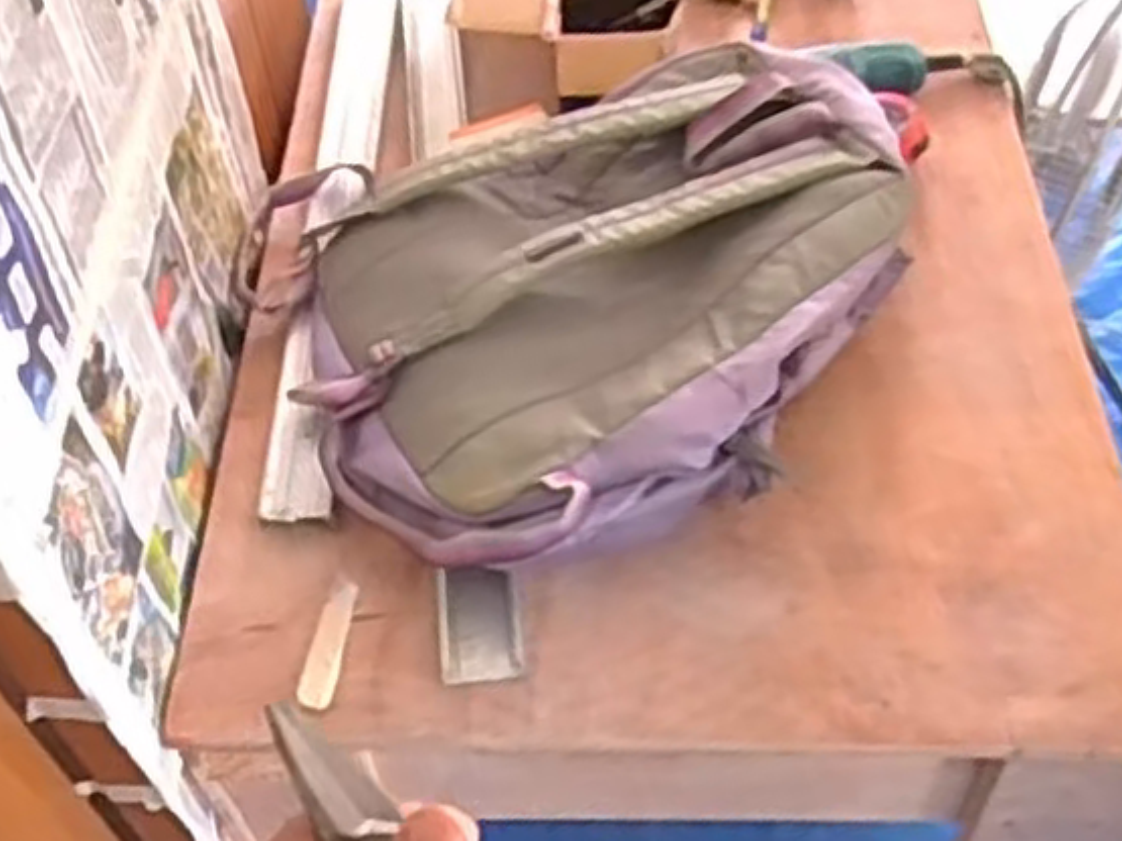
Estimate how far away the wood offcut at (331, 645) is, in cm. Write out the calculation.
Opposite edges: (347, 580), (310, 710)
Actual span ≈ 8.5 cm
Span in pixels = sqrt((347 - 310)^2 + (710 - 580)^2) = 135 px
Focal length ≈ 1370 px
Distance from the camera = focal length * actual span / span in pixels = 1370 * 8.5 / 135 = 86.3 cm
